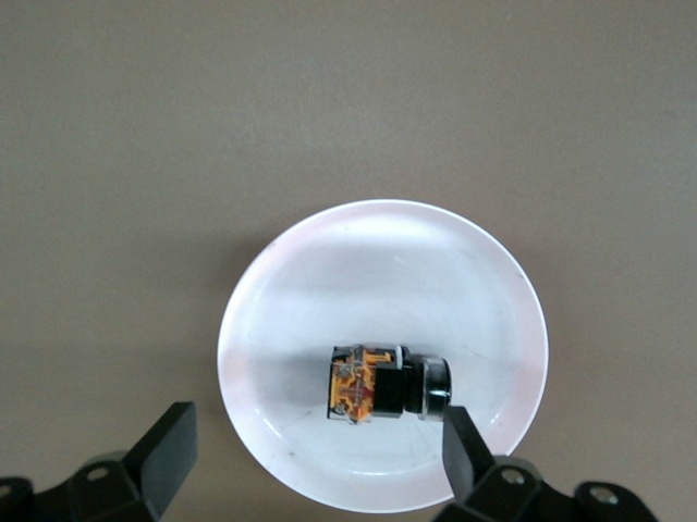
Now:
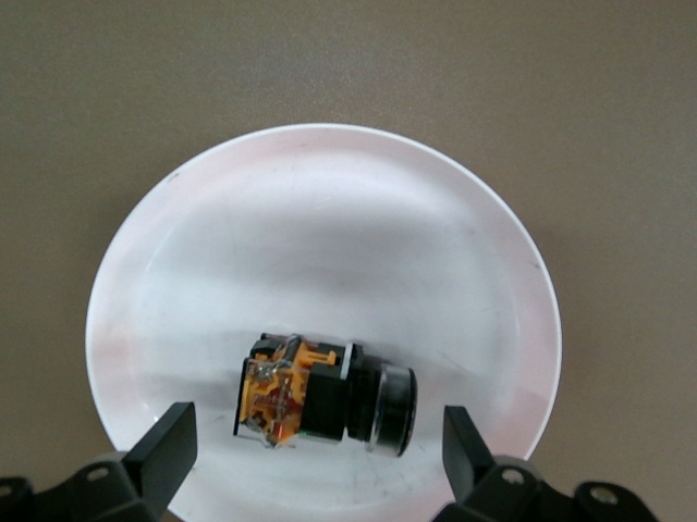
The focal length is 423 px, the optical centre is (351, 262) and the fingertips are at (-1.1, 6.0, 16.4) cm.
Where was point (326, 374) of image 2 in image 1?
[387, 367]
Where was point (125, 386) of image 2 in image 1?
[242, 395]
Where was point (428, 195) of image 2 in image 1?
[440, 236]
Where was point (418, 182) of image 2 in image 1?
[433, 229]
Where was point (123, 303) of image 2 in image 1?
[237, 337]
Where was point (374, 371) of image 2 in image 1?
[418, 363]
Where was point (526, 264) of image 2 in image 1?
[514, 276]
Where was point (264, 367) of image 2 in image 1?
[343, 367]
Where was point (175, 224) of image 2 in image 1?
[268, 278]
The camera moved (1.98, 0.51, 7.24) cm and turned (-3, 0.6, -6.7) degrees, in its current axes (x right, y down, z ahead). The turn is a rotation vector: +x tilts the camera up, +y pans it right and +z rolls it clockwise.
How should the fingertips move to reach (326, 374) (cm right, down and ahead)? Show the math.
In image 1: (387, 367)
Lens distortion: small
Corrected for the turn = (387, 367) rotated by (3, -0.6, 6.7) degrees = (371, 347)
Disparity in x = 371 − 326 = 45 px
Pixels from centre = 371 − 351 = 20 px
Depth = (focal length × move right − pixels from centre × move ahead) / disparity = (423 × 1.98 − 20 × 7.24) / 45 = (837.54 − 144.8) / 45 = 692.74 / 45 = 15.4 cm
Right of the camera = (x − centre x) × depth / focal length = (326 − 351) × 15.4 / 423 = -0.9 cm
Down from the camera = (y − centre y) × depth / focal length = (374 − 262) × 15.4 / 423 = 4.1 cm
Offset = (right, down, depth) − fingertips = (-0.9, 4.1, 15.4) − (-1.1, 6.0, 16.4) = (0.2, -1.9, -1.0) cm
Between the fingers? no
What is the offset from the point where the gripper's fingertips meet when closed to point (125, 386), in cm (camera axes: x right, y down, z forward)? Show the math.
In image 1: (242, 395)
Lens distortion: small
Corrected for the turn = (242, 395) rotated by (3, -0.6, 6.7) degrees = (226, 358)
Disparity in x = 226 − 125 = 101 px
Pixels from centre = 226 − 351 = -125 px
Depth = (focal length × move right − pixels from centre × move ahead) / disparity = (423 × 1.98 − (-125) × 7.24) / 101 = (837.54 − (-905)) / 101 = 1742.54 / 101 = 17.3 cm
Right of the camera = (x − centre x) × depth / focal length = (125 − 351) × 17.3 / 423 = -9.2 cm
Down from the camera = (y − centre y) × depth / focal length = (386 − 262) × 17.3 / 423 = 5.1 cm
Offset = (right, down, depth) − fingertips = (-9.2, 5.1, 17.3) − (-1.1, 6.0, 16.4) = (-8.1, -0.9, 0.9) cm
Between the fingers? no
